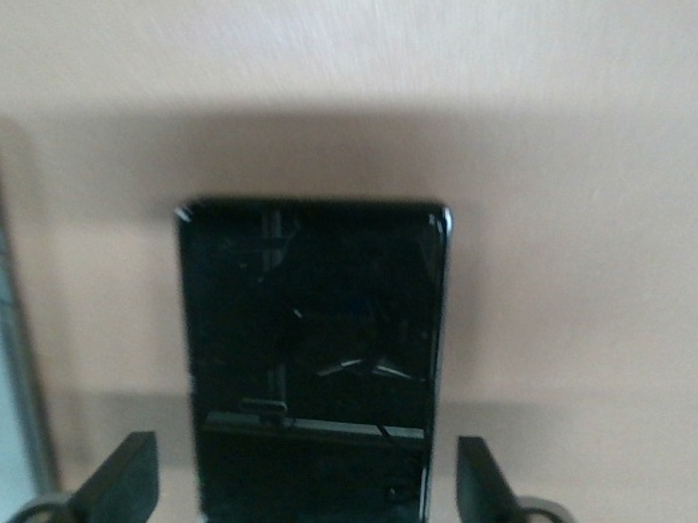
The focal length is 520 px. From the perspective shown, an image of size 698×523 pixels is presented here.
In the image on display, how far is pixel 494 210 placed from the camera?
138 mm

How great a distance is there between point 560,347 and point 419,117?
0.253 feet

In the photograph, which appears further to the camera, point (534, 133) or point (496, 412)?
point (496, 412)

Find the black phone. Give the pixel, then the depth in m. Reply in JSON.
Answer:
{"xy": [312, 365], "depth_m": 0.141}

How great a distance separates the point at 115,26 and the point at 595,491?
0.633 ft

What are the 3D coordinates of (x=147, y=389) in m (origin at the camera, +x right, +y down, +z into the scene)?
(-0.062, 0.040, 0.159)

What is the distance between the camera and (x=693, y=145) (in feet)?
0.427

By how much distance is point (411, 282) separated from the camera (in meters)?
0.133

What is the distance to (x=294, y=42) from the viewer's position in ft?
0.415

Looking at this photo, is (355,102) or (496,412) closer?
(355,102)

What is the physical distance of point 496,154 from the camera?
133mm

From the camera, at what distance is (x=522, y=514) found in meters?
0.109

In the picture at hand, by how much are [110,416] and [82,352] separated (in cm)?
2.3

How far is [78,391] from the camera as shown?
16.0 centimetres

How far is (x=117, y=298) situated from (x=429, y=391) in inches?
3.68

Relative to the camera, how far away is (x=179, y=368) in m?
0.156

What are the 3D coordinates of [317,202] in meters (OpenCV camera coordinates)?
(-0.008, -0.015, 0.130)
